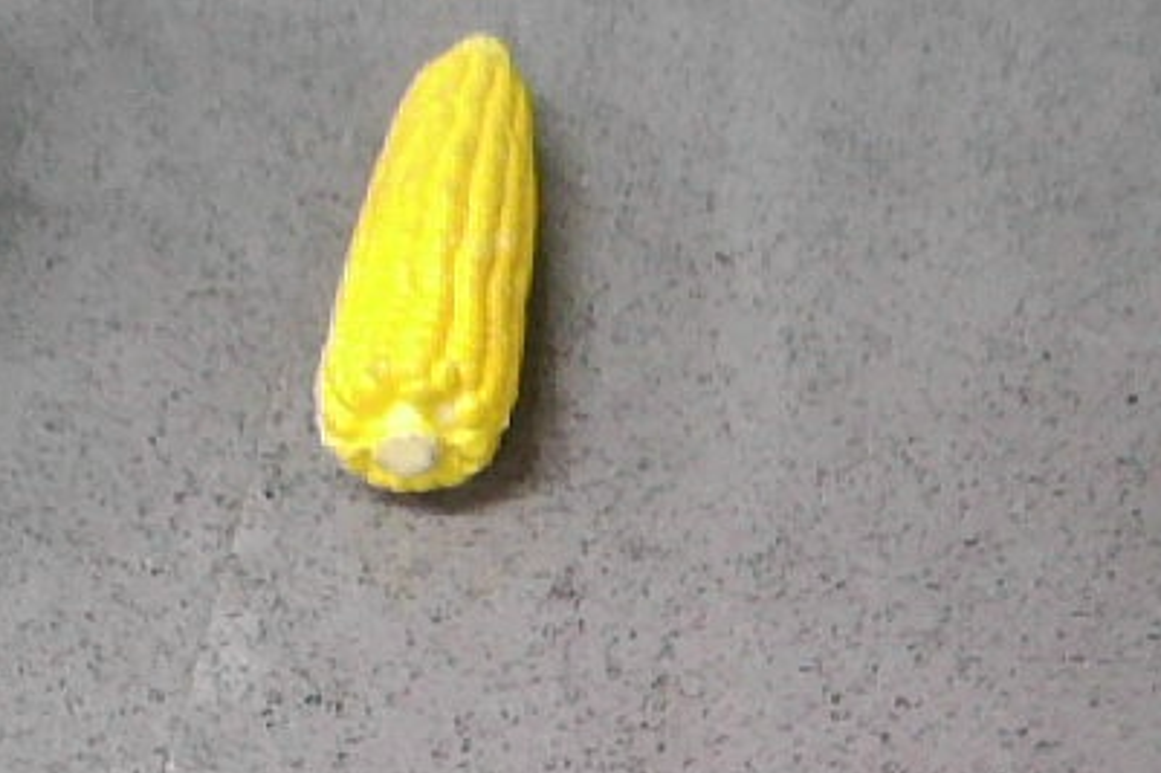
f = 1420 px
A grasp on the corn at column 432, row 267 requires a jaw opening of about 2 in.
The corn at column 432, row 267 lies at roughly 14 in from the camera.
